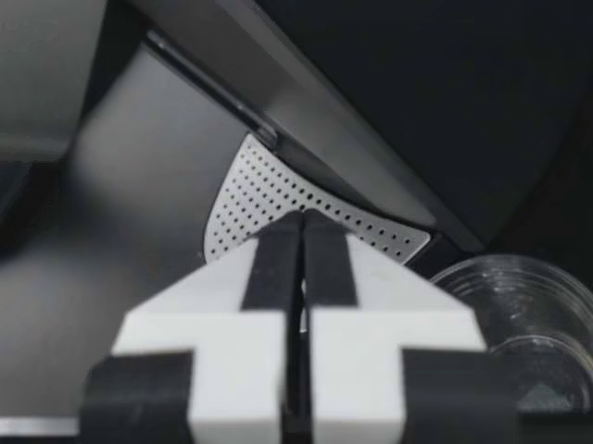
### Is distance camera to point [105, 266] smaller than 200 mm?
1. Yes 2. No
2

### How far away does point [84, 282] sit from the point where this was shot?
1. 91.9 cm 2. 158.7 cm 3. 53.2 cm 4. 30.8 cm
3

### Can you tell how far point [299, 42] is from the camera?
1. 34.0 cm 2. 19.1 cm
2

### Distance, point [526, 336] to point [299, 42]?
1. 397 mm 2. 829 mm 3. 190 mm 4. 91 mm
3

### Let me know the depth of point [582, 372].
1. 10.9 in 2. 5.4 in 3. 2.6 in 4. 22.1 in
1

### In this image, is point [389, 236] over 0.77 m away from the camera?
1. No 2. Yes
1

